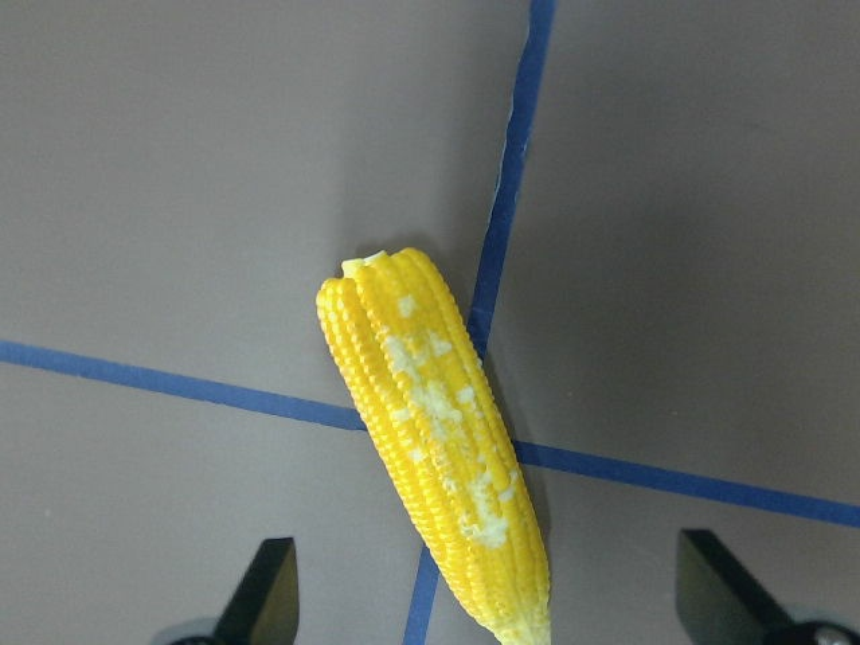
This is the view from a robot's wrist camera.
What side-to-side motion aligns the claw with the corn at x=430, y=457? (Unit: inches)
0.6 in left
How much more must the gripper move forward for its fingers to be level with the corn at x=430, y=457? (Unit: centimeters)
6.8 cm
